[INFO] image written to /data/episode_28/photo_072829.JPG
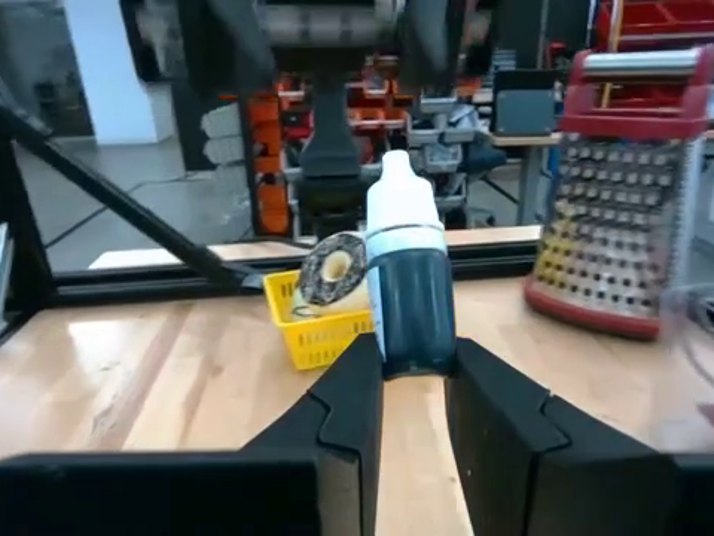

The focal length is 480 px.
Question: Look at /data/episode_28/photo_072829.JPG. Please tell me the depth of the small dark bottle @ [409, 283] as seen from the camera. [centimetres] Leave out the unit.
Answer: 10

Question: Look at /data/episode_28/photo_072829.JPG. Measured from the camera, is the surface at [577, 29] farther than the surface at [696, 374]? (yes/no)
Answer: Yes.

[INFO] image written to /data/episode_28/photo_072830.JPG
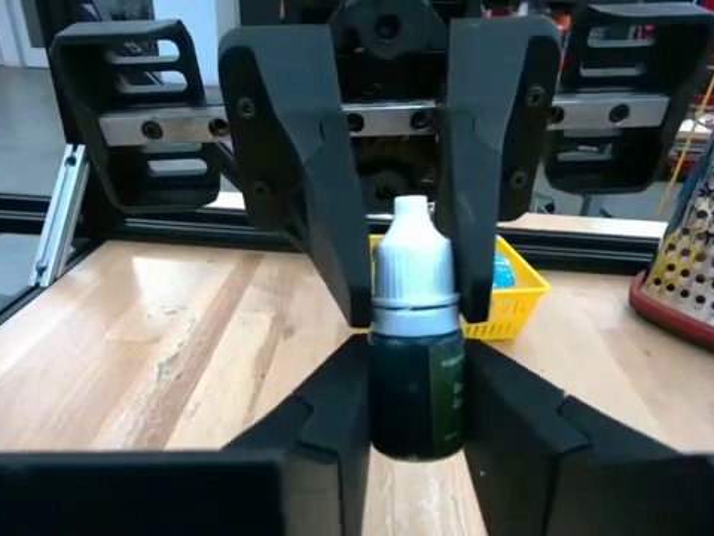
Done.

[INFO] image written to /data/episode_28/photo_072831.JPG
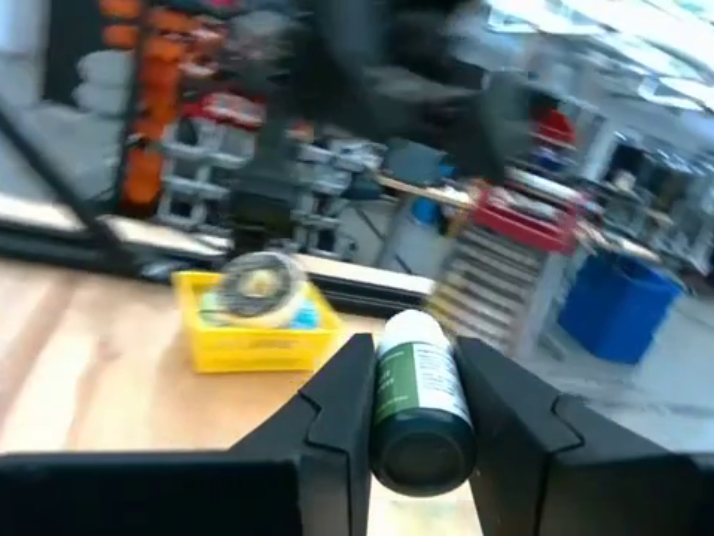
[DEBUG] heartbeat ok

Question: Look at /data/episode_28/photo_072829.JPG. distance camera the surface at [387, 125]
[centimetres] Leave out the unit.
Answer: 211

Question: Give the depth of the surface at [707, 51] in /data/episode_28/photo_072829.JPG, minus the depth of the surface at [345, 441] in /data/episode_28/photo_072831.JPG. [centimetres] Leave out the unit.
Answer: 32

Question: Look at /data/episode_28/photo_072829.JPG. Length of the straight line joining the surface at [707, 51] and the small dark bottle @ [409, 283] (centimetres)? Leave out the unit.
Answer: 43

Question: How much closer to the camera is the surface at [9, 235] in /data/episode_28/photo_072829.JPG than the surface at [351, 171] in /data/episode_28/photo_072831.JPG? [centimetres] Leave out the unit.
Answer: 171

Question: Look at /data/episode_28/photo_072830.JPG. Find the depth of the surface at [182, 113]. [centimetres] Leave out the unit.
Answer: 14

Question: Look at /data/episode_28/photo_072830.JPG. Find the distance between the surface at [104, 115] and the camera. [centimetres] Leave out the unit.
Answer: 14

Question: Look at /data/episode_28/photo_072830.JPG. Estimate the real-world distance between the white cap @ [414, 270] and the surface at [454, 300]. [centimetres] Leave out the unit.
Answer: 1

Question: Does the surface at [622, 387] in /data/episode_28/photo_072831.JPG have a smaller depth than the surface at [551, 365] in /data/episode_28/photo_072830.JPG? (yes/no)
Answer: No.

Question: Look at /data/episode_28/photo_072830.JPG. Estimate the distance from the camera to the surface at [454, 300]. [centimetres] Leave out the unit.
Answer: 9

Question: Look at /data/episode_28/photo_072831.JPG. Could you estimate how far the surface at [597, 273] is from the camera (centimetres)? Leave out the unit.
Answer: 310

